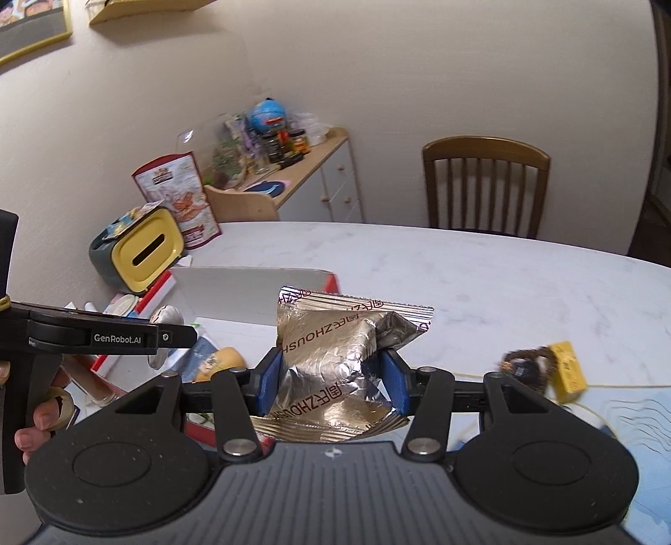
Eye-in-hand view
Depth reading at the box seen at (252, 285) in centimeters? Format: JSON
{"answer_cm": 42}
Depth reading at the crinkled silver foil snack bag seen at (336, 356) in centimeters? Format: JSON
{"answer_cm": 13}
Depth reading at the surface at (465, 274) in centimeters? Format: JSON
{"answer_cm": 47}
